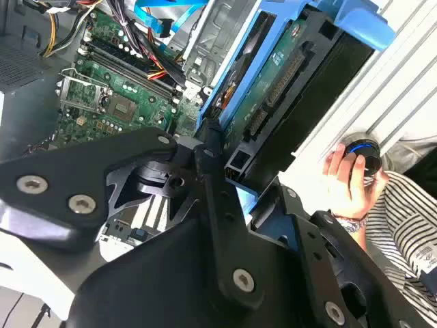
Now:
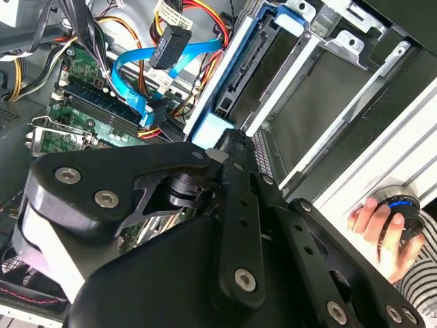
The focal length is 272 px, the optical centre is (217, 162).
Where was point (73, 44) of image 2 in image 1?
[96, 9]
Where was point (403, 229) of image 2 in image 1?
[366, 168]
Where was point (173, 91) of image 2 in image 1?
[174, 49]
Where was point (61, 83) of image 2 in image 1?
[85, 39]
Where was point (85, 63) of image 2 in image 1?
[105, 24]
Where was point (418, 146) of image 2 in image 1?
[376, 97]
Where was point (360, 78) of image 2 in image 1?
hidden
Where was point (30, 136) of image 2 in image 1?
[59, 84]
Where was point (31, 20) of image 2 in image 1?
out of view
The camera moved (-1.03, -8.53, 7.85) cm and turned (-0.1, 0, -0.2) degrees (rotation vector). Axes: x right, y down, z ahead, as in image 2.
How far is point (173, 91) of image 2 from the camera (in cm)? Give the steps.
In image 1: (174, 49)
Lens distortion: small
Without the rotation = (174, 49) rotated by (0.1, 0, 0.2) degrees = (174, 48)
Parallax in y = 48 - 91 = -43 px
Pixels from centre = 48 - 162 = -114 px
Depth = (focal length * move down - pixels from centre * move ahead) / parallax = (272 * (-8.53) - (-114) * 7.85) / (-43) = (-2320.16 - (-894.9)) / (-43) = -1425.26 / (-43) = 33.1 cm
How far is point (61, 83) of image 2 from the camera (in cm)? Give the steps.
In image 1: (85, 39)
Lens distortion: small
Without the rotation = (85, 39) rotated by (0.1, 0, 0.2) degrees = (85, 38)
Parallax in y = 38 - 83 = -45 px
Pixels from centre = 38 - 162 = -124 px
Depth = (focal length * move down - pixels from centre * move ahead) / parallax = (272 * (-8.53) - (-124) * 7.85) / (-45) = (-2320.16 - (-973.4)) / (-45) = -1346.76 / (-45) = 29.9 cm
